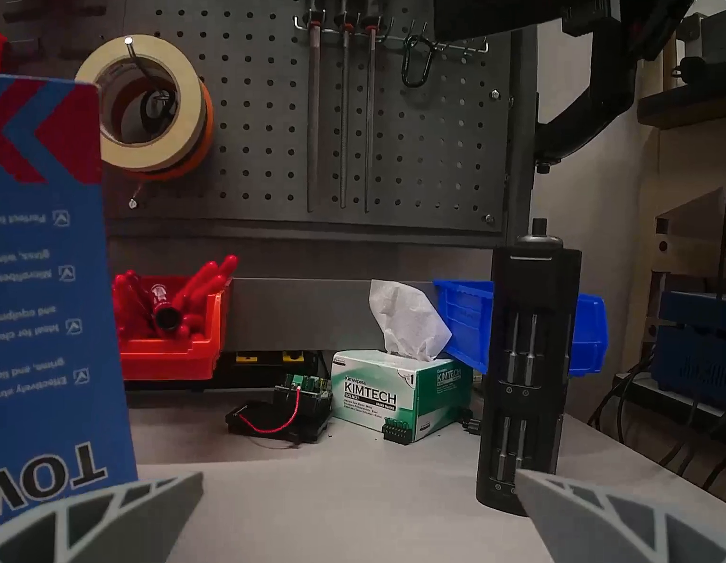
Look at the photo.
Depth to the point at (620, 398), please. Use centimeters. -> around 68.8 centimeters
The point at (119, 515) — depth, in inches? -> around 2.8 inches
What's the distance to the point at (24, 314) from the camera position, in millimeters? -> around 144 millimeters
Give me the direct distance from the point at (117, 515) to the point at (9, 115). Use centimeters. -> around 13.7 centimeters
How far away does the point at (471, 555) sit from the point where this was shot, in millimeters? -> around 268 millimeters
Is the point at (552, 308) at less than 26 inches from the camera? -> yes
